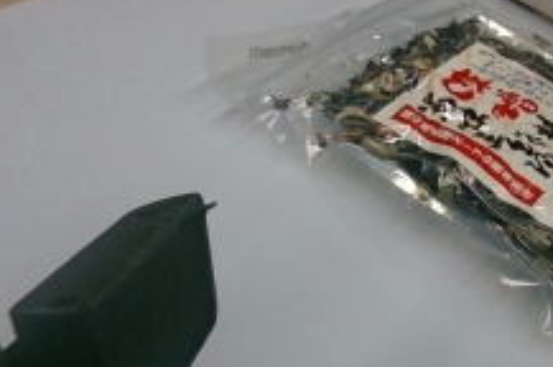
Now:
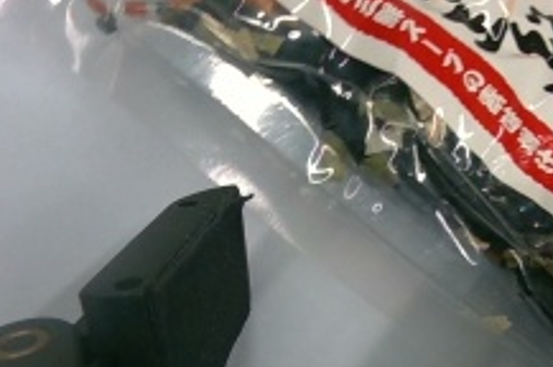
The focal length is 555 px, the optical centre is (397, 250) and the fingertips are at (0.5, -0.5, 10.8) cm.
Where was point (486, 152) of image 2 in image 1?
[495, 188]
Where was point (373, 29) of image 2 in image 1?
[438, 140]
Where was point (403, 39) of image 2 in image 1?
[453, 144]
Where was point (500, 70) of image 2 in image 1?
[501, 155]
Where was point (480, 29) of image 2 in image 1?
[490, 140]
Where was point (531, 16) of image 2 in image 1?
[516, 134]
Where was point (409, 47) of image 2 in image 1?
[455, 147]
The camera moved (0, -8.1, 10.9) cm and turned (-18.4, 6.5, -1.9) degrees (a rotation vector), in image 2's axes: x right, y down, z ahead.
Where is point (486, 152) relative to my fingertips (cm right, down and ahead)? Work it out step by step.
Same point in image 1: (495, 188)
Lens distortion: small
With the camera's turn undone = (495, 188) rotated by (18.4, -6.5, 1.9) degrees = (442, -1)
Parallax in y = -1 - 152 = -153 px
Pixels from centre = -1 - 250 = -251 px
Depth = (focal length * move down - pixels from centre * move ahead) / parallax = (555 * (-8.1) - (-251) * 10.9) / (-153) = (-4495.5 - (-2735.9)) / (-153) = -1759.6 / (-153) = 11.5 cm
Right of the camera = (x - centre x) * depth / focal length = (486 - 397) * 11.5 / 555 = 1.8 cm
Down from the camera = (y - centre y) * depth / focal length = (152 - 250) * 11.5 / 555 = -2.0 cm
Offset = (right, down, depth) - fingertips = (1.8, -2.0, 11.5) - (0.5, -0.5, 10.8) = (1.3, -1.5, 0.7) cm
Between the fingers? maybe
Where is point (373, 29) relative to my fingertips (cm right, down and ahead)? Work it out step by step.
Same point in image 1: (438, 140)
Lens distortion: small
With the camera's turn undone = (438, 140) rotated by (18.4, -6.5, 1.9) degrees = (383, -64)
Parallax in y = -64 - 29 = -93 px
Pixels from centre = -64 - 250 = -314 px
Depth = (focal length * move down - pixels from centre * move ahead) / parallax = (555 * (-8.1) - (-314) * 10.9) / (-93) = (-4495.5 - (-3422.6)) / (-93) = -1072.9 / (-93) = 11.5 cm
Right of the camera = (x - centre x) * depth / focal length = (373 - 397) * 11.5 / 555 = -0.5 cm
Down from the camera = (y - centre y) * depth / focal length = (29 - 250) * 11.5 / 555 = -4.6 cm
Offset = (right, down, depth) - fingertips = (-0.5, -4.6, 11.5) - (0.5, -0.5, 10.8) = (-1.0, -4.1, 0.7) cm
Between the fingers? no
